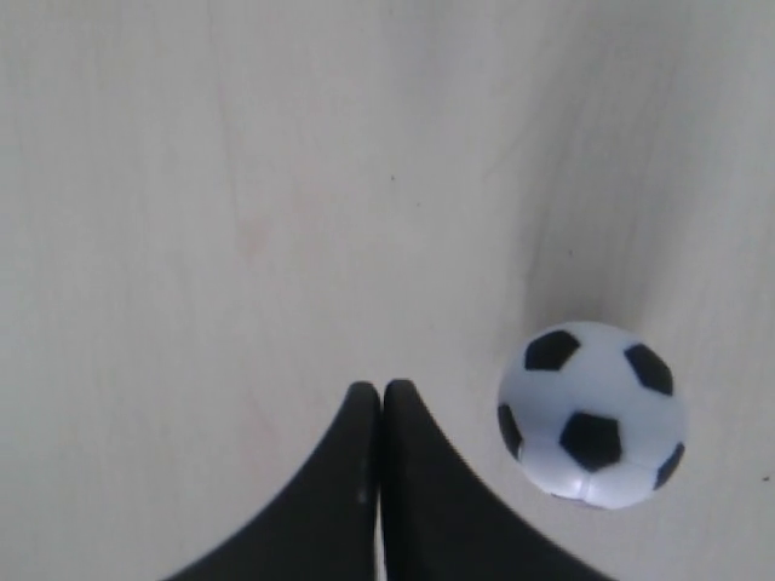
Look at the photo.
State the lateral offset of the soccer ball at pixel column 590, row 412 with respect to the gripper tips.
About 1.4 inches right, I think.

